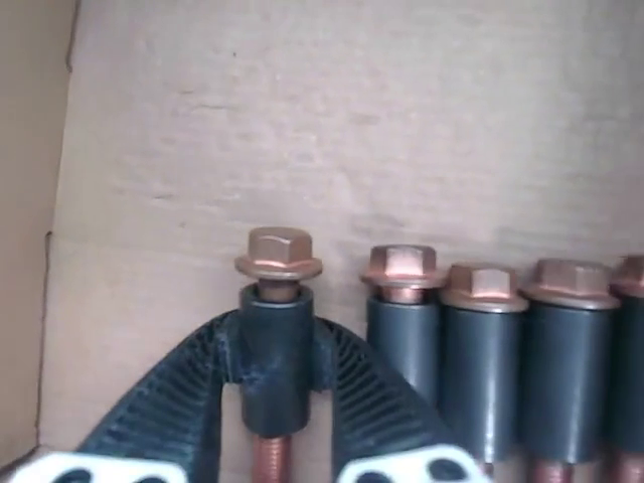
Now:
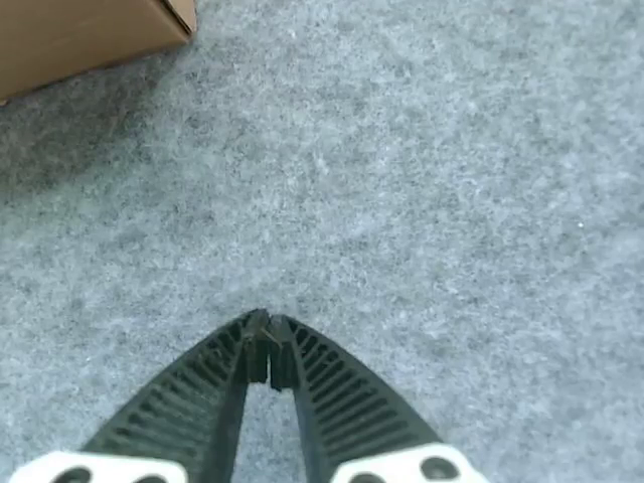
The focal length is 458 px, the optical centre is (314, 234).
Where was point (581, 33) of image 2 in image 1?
out of view
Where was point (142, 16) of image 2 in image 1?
out of view
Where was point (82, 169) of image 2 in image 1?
out of view
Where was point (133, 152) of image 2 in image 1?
out of view
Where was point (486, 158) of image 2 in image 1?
out of view
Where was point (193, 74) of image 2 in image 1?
out of view
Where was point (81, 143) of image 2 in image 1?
out of view
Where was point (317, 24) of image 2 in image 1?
out of view
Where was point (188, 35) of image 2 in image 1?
out of view
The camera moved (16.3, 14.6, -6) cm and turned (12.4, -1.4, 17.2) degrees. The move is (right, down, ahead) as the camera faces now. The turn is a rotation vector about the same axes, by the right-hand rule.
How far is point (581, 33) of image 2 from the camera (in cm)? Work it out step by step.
Same point in image 1: out of view, so can't triangulate
Depth ≈ 13.0 cm
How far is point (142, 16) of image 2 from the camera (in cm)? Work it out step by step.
Same point in image 1: out of view, so can't triangulate
Depth ≈ 14.0 cm
